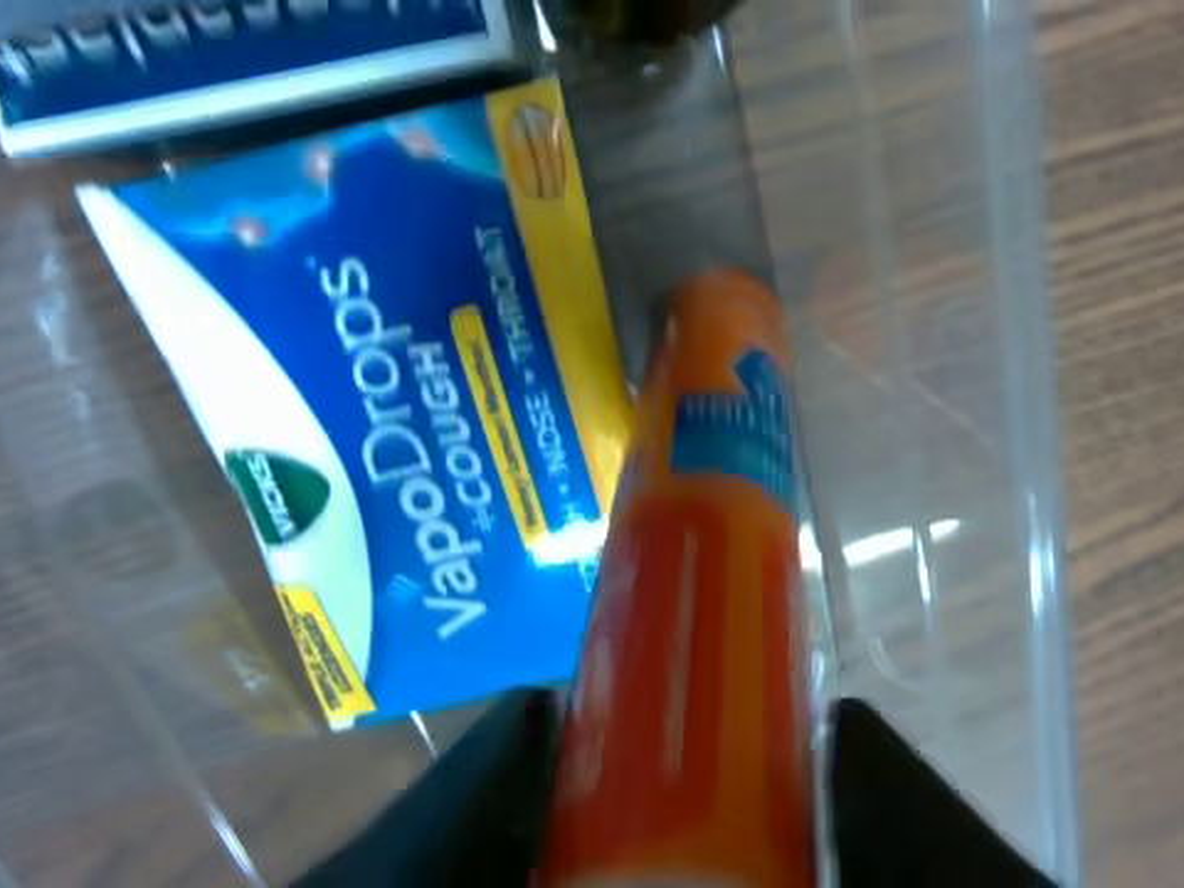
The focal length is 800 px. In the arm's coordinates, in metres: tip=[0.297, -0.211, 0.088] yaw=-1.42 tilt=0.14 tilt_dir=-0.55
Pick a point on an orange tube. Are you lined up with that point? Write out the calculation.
Orange tube: pixel (709, 642)
Spot straight below the gripper: (644, 450)
Offset right in the image ≈ 0.002 m
Offset up in the image ≈ 0.016 m (measured parallel to the ground, though from here the point appears below the landing spot)
Image right, in the arm's axes = (cos(yaw), sin(yaw)) = (cos(-1.42), sin(-1.42)) = (0.150, -0.989)
Image up, in the arm's axes = (-sin(yaw), cos(yaw)) = (0.989, 0.150)
Move = offset right * image right + offset up * image up = 0.002 * (0.150, -0.989) + 0.016 * (0.989, 0.150) = (0.016, 0.000) m
Goal = tip + move = (0.297, -0.211) + (0.016, 0.000) = (0.313, -0.211) m
Length of the move = sqrt(0.016^2 + 0.000^2) = 0.016 m
Lined up (within 0.02 m)? 0.016 < 0.02, so yes
